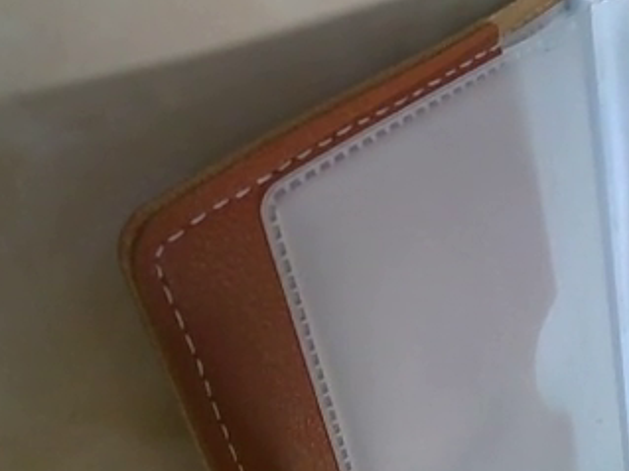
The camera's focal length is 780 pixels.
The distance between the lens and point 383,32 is 4.0 inches.
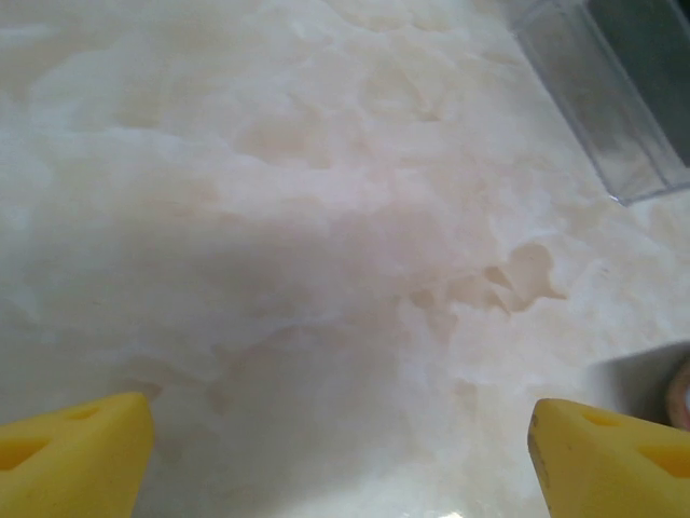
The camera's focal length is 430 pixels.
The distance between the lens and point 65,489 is 2.6 inches.
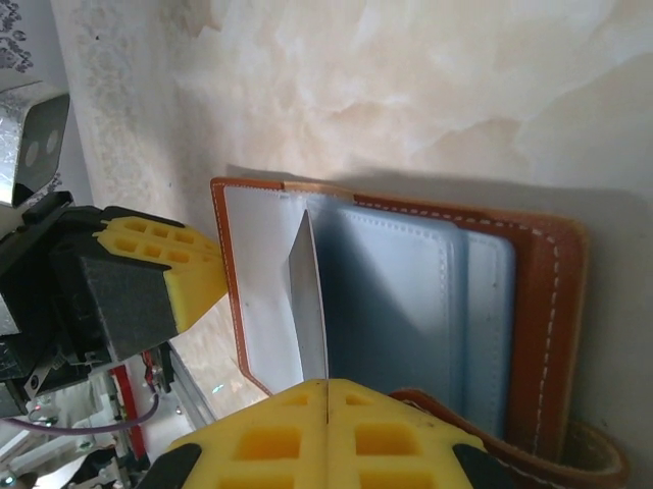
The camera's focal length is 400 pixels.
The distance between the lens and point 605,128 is 2.5 inches.
